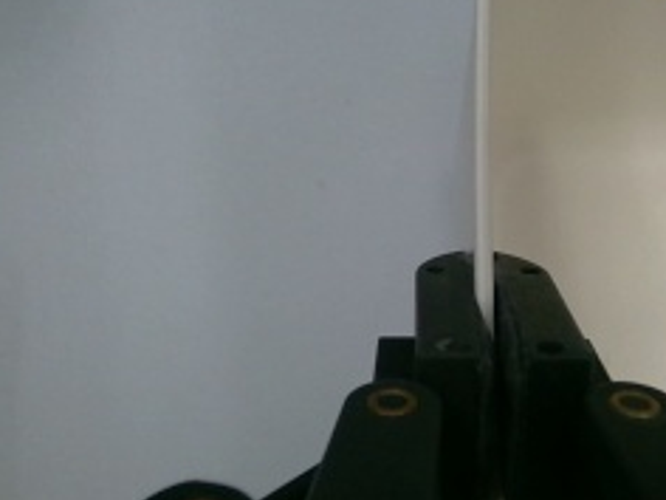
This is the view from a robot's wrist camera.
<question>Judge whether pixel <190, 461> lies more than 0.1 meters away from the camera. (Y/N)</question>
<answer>Y.</answer>
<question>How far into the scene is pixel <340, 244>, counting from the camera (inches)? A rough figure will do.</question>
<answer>Pixel <340, 244> sits about 9 inches away.</answer>
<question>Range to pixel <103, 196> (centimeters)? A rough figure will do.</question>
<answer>Close to 25 centimeters.</answer>
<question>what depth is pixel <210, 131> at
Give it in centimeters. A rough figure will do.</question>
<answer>It's 25 centimeters away.</answer>
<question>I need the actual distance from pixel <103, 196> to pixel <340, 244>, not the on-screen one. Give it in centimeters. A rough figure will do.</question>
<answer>About 9 centimeters.</answer>
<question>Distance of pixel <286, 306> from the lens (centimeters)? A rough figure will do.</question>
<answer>Somewhere near 23 centimeters.</answer>
